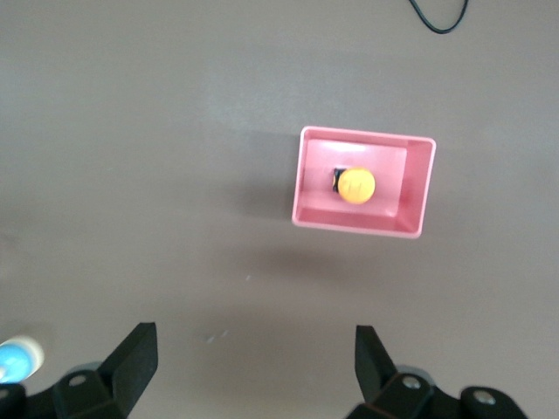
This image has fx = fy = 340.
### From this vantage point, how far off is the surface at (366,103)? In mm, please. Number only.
420

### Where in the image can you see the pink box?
(421,188)

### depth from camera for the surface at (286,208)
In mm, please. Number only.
449

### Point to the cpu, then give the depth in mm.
not in this picture

